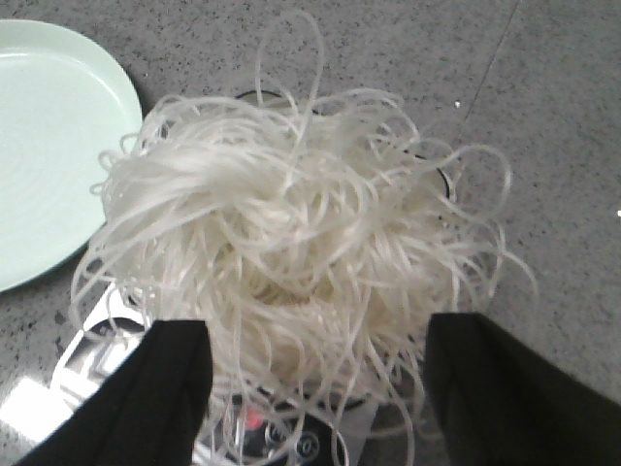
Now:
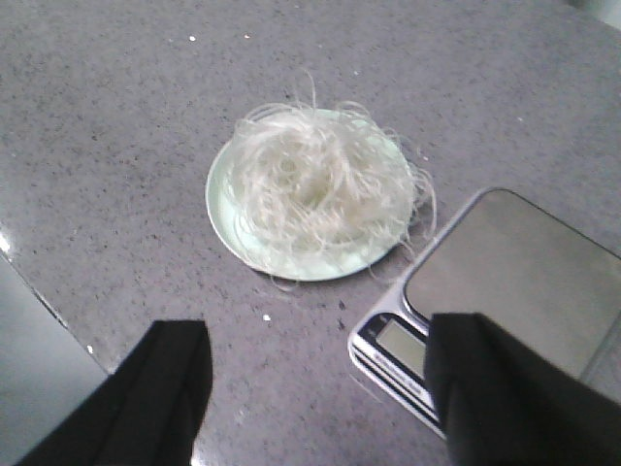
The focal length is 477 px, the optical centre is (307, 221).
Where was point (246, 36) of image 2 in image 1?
out of view
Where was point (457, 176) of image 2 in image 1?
[215, 88]
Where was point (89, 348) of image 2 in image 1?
out of view
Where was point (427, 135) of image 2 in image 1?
[169, 37]
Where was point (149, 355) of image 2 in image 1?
on the gripper
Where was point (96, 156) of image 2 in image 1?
out of view
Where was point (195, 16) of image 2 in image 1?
out of view
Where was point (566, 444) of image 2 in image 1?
on the gripper
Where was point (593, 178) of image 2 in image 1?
[391, 56]
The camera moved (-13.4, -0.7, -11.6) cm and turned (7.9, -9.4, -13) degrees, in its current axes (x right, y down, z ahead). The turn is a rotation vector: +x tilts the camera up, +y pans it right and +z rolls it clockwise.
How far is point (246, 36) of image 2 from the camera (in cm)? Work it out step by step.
In image 1: out of view, so can't triangulate
Estimated depth ≈ 55.2 cm
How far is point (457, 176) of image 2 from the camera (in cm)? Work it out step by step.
In image 1: (215, 88)
Lens distortion: small
Corrected for the turn = (215, 88) rotated by (-7.9, 9.4, 13) degrees = (319, 150)
Parallax in x = 319 - 457 = -138 px
Pixels from centre = 319 - 307 = 12 px
Depth = (focal length × move right - pixels from centre × move ahead) / parallax = (477 × (-13.4) - 12 × (-11.6)) / (-138) = (-6391.8 - (-139.2)) / (-138) = -6252.6 / (-138) = 45.3 cm
